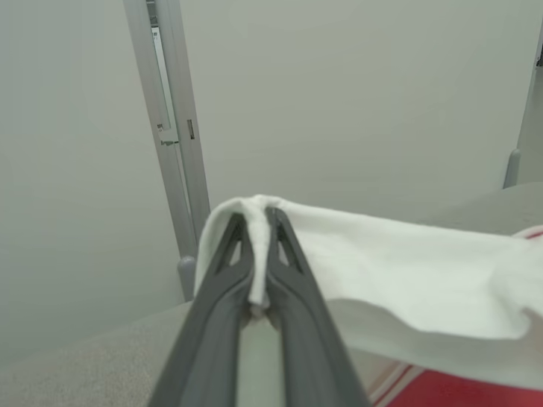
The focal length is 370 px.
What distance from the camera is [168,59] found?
1.832ft

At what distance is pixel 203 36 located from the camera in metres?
0.571

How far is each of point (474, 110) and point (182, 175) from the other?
76.0 cm

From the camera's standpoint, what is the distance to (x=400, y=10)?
0.729m

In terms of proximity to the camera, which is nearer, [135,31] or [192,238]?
[135,31]

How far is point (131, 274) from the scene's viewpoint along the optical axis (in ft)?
2.150

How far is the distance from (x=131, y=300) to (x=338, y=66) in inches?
23.48

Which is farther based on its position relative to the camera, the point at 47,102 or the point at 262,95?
the point at 262,95

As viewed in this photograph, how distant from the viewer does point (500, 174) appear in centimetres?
110.2

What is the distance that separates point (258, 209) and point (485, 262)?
0.072m

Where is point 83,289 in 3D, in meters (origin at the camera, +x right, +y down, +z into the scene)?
(-0.330, 0.152, 0.619)

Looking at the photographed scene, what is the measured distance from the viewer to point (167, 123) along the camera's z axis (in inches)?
23.31

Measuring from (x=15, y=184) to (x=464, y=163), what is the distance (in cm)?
102.6

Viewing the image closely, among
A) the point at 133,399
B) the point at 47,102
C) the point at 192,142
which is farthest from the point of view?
the point at 192,142

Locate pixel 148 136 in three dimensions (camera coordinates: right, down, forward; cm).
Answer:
(-20.2, -11.0, 58.4)

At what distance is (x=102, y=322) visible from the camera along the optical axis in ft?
2.155

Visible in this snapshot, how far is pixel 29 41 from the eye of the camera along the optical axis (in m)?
0.461

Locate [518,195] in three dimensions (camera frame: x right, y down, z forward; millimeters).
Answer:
(398, -13, 605)

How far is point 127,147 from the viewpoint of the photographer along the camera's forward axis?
0.573 meters

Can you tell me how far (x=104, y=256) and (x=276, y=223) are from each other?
1.977ft

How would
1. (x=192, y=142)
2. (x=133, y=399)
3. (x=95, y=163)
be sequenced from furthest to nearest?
(x=192, y=142) > (x=95, y=163) > (x=133, y=399)

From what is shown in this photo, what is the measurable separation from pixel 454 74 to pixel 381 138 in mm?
242

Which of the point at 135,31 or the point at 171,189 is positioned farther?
the point at 171,189
